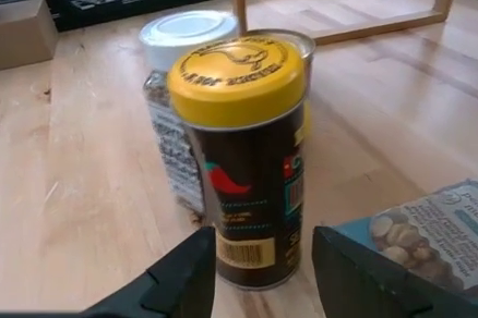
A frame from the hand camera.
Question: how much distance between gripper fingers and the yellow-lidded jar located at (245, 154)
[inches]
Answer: approximately 1.3 inches

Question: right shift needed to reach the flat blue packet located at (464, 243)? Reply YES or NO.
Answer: YES

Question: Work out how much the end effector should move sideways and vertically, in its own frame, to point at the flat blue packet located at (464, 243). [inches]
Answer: 3.6 inches right, then 0.9 inches down

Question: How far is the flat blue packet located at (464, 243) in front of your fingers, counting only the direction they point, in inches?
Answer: approximately 1.6 inches

